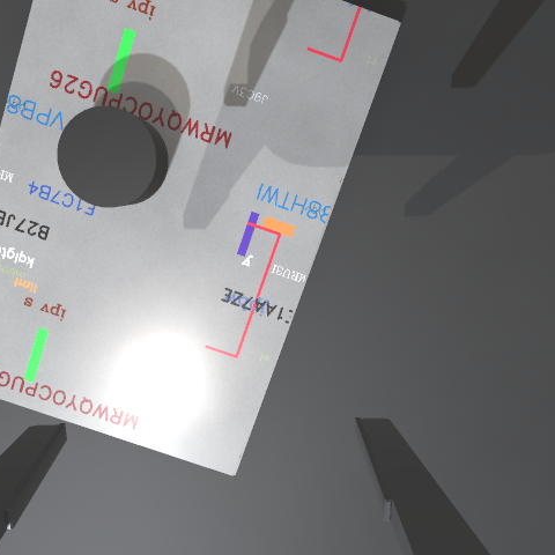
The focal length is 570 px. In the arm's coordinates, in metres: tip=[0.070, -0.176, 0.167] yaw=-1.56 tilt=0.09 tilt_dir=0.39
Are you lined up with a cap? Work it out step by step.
Cap: pixel (111, 157)
Going straight down, the gripper lands at: (235, 327)
Error right in the image ~ -0.036 m
Error up in the image ~ 0.061 m
Image right, in the arm's axes = (cos(yaw), sin(yaw)) = (cos(-1.56), sin(-1.56)) = (0.011, -1.000)
Image up, in the arm's axes = (-sin(yaw), cos(yaw)) = (1.000, 0.011)
Move = error right * image right + error up * image up = -0.036 * (0.011, -1.000) + 0.061 * (1.000, 0.011) = (0.061, 0.037) m
New position = tip + move = (0.070, -0.176) + (0.061, 0.037) = (0.131, -0.139) m
Length of the move = sqrt(0.061**2 + 0.037**2) = 0.071 m
Lined up (within 0.02 m)? 0.071 >= 0.02, so no
